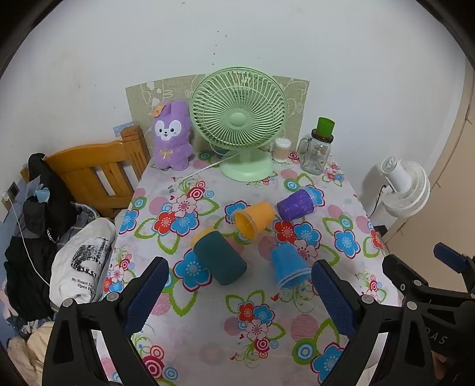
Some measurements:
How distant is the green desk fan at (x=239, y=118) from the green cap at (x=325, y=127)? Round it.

28 cm

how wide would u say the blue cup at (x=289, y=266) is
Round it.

6 cm

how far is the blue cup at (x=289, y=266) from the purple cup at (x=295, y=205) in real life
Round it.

16 cm

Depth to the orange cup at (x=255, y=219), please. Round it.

37 cm

